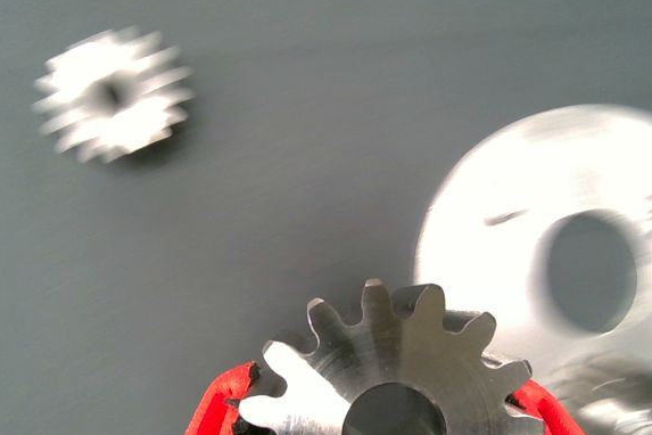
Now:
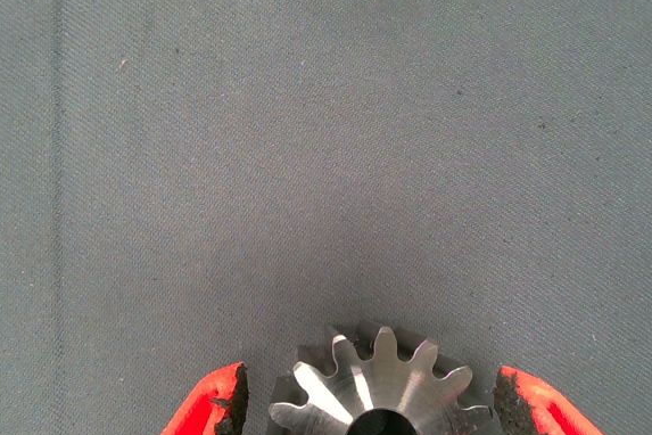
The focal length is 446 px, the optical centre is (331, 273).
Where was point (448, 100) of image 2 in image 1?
[255, 264]
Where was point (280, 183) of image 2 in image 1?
[133, 339]
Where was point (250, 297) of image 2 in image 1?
[119, 422]
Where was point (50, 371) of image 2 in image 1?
out of view
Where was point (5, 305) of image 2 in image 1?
out of view
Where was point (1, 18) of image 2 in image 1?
out of view
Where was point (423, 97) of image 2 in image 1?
[235, 263]
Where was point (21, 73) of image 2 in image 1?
out of view
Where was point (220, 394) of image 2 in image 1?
on the gripper
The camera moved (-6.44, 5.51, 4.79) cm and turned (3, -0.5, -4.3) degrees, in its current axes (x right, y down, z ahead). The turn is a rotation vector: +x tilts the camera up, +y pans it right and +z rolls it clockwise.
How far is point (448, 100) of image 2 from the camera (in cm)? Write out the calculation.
Same point in image 1: (255, 264)
Lens distortion: small
Corrected for the turn = (255, 264) rotated by (-3, 0.5, 4.3) degrees = (259, 282)
Disparity in x = 259 - 448 = -189 px
Pixels from centre = 259 - 331 = -72 px
Depth = (focal length * move right - pixels from centre * move ahead) / disparity = (446 * (-6.44) - (-72) * 4.79) / (-189) = (-2872.24 - (-344.88)) / (-189) = -2527.36 / (-189) = 13.4 cm
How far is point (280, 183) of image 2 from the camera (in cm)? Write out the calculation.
Same point in image 1: (133, 339)
Lens distortion: small
Corrected for the turn = (133, 339) rotated by (-3, 0.5, 4.3) degrees = (131, 348)
Disparity in y = 348 - 183 = 165 px
Pixels from centre = 348 - 273 = 75 px
Depth = (focal length * move down - pixels from centre * move ahead) / disparity = (446 * 5.51 - 75 * 4.79) / 165 = (2457.46 - 359.25) / 165 = 2098.21 / 165 = 12.7 cm
